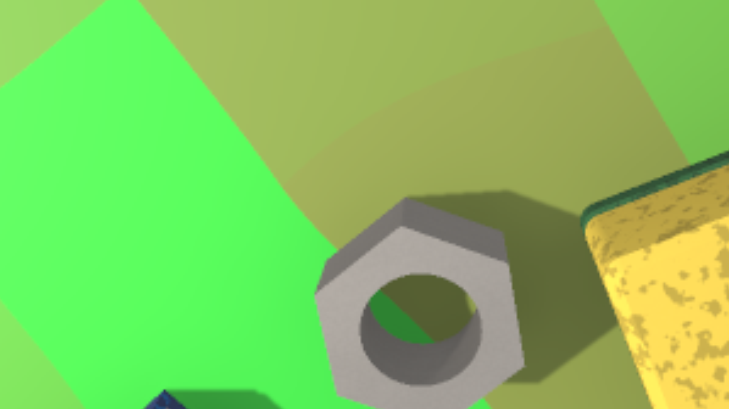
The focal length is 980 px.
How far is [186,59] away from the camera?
0.169m

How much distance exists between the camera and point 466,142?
0.169m

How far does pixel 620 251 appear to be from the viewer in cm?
14.4

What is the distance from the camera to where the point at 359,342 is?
163 millimetres

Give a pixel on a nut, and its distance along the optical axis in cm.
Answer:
(405,363), 17.2 cm
